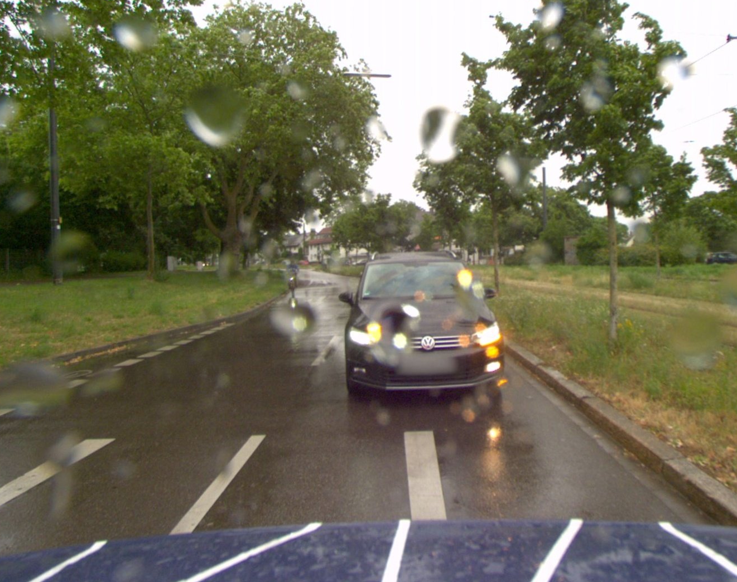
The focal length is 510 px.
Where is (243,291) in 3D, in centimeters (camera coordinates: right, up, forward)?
(-538, 3, 2300)

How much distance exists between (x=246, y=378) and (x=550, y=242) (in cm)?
5209

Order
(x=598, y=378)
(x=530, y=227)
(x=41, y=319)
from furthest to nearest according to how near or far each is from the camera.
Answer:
1. (x=530, y=227)
2. (x=41, y=319)
3. (x=598, y=378)

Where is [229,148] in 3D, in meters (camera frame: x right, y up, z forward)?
(-5.82, 6.15, 22.06)

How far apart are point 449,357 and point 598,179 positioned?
10.7ft

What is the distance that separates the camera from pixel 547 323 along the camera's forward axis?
931 centimetres

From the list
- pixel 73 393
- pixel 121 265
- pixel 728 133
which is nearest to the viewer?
pixel 73 393

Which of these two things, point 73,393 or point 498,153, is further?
point 498,153

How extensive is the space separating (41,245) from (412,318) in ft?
95.8

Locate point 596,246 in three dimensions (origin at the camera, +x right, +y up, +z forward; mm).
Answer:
(22315, 4306, 47512)

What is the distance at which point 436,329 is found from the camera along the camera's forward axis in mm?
5290

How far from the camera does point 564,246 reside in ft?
175

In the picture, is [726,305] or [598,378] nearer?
[598,378]

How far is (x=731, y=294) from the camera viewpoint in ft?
53.4

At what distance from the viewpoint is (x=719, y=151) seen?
16269mm

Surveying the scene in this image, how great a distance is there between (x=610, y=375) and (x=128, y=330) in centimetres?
1015

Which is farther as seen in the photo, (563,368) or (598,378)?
(563,368)

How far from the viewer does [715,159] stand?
54.2 ft

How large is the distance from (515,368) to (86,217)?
30.1 metres

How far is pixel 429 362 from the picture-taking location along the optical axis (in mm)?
5065

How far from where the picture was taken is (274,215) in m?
38.6

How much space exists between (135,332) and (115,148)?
10.4 metres

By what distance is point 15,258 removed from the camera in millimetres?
26530
